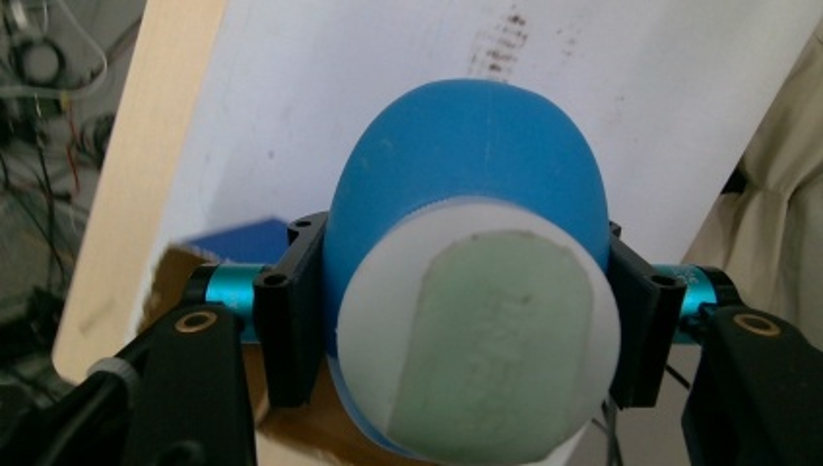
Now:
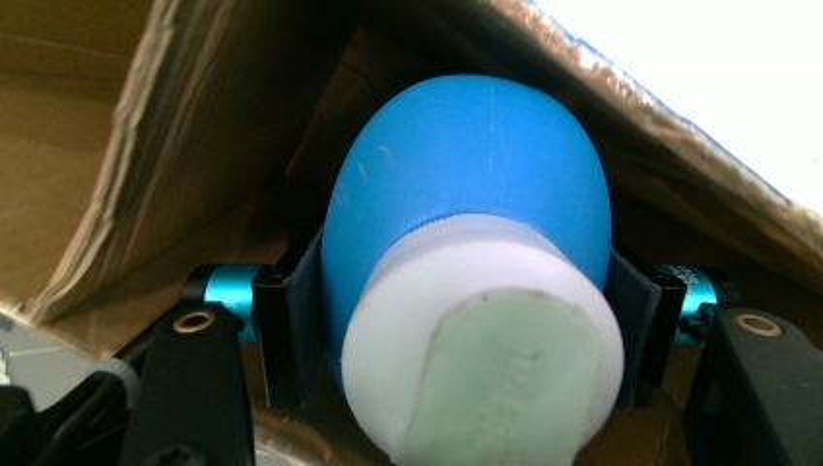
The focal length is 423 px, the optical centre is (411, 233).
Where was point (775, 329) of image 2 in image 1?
on the gripper
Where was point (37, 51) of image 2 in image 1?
hidden
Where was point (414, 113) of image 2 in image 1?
moved
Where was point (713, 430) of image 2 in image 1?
on the gripper
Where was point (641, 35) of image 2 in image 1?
hidden
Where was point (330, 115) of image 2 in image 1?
hidden
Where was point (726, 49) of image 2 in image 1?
hidden
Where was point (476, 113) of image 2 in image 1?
moved
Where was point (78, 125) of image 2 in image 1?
hidden
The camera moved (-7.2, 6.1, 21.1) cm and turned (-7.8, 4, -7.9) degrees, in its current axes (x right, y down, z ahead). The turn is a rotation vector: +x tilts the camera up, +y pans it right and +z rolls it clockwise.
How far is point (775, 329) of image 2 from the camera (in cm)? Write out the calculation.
In image 1: it moves with the camera, so can't triangulate
Estimated depth ≈ 6.9 cm
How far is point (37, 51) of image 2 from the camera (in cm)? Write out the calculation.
In image 1: hidden, so can't triangulate
Estimated depth ≈ 16.6 cm
